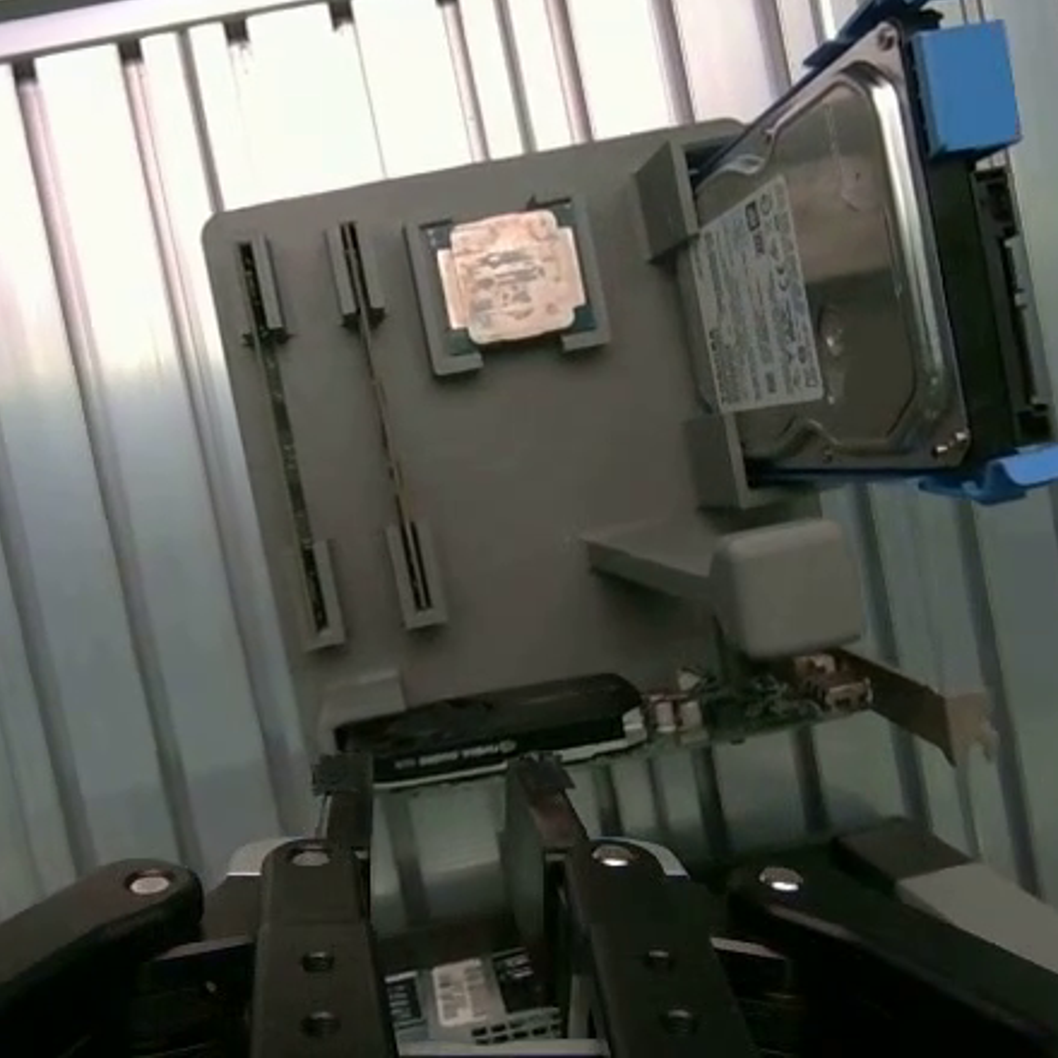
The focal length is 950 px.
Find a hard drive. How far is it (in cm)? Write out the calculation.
Pixel: (857, 306)
Endpoints: (817, 72), (887, 472)
Apparent size = sqrt((887 - 817)^2 + (472 - 72)^2) = 406 px
Actual size: about 10.2 cm
Distance = focal length * actual size / apparent size = 950 * 10.2 / 406 = 23.9 cm
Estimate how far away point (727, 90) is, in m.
0.36
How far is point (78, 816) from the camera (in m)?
0.35
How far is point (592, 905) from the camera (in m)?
0.10
